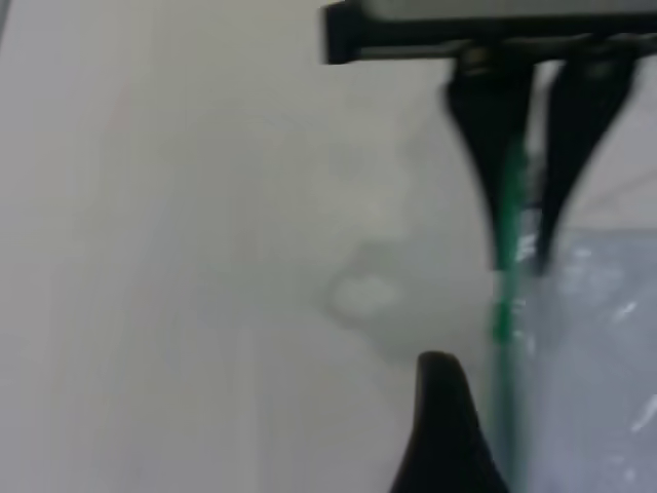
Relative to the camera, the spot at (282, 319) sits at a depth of 0.391 m.
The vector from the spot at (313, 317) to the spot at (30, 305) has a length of 0.193 m.
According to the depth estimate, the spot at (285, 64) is 0.500 m from the camera.
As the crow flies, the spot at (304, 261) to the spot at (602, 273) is 0.181 m.
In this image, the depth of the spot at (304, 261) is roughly 0.411 m.
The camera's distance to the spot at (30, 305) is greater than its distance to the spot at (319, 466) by 0.078 m.
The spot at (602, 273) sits 0.372 m from the camera.
